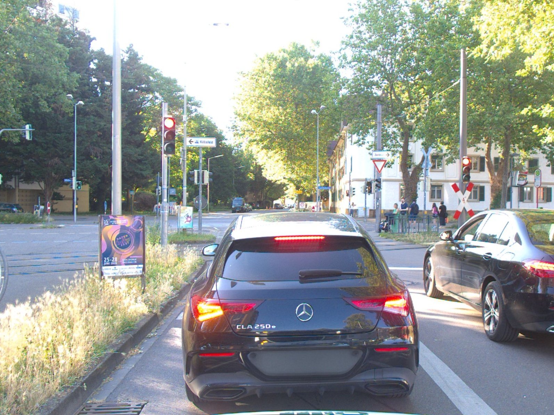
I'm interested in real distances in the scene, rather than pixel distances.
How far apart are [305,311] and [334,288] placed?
0.84 feet

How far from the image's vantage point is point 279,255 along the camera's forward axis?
3.94m

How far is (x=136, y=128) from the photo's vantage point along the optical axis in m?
61.8

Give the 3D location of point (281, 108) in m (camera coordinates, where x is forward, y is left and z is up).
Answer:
(61.90, -0.50, 10.45)

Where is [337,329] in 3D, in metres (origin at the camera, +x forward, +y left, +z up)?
(3.51, -0.38, -0.73)

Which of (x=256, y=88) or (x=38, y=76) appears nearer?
(x=38, y=76)

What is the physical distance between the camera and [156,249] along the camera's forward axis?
12.8 m

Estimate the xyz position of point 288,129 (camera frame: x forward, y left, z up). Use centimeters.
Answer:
(6262, -133, 831)

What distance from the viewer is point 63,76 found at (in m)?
42.6

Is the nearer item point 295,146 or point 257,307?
point 257,307

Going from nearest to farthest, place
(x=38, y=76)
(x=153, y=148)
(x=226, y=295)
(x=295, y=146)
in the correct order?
(x=226, y=295), (x=38, y=76), (x=295, y=146), (x=153, y=148)

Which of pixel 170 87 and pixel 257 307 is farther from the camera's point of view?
pixel 170 87

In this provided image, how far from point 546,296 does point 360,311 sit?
8.85 ft

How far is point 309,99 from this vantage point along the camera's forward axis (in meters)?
61.1

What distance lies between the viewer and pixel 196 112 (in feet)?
219

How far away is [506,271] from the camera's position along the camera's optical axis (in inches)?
235

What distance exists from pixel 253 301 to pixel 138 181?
58.0 meters

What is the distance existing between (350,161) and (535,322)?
58493 mm

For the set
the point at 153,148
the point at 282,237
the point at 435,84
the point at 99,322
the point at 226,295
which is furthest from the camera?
the point at 153,148

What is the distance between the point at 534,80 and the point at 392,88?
15.5 m

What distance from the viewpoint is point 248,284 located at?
145 inches

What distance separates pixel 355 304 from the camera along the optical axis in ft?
11.6

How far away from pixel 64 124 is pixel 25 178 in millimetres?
9094
